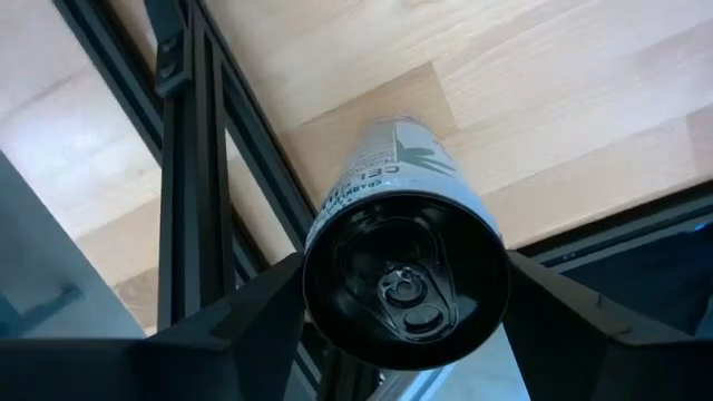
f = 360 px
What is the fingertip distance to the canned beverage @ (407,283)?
0.6 in.

